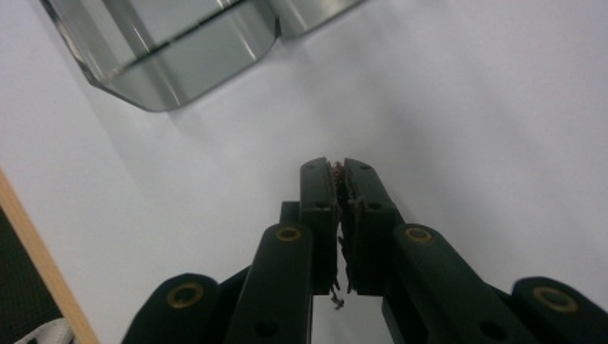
**Determine whether the point at (210, 174) or the point at (278, 261) is closer to the camera.**
It looks like the point at (278, 261) is nearer.

**What's the straight distance from the point at (367, 70) over to the point at (432, 270)?**
Looks like 99mm.

**From the camera, how far is the point at (367, 70)?**
I'd estimate 137mm.

**Work out which of the point at (238, 192) and the point at (432, 270) is closer to the camera.**
The point at (432, 270) sits closer.

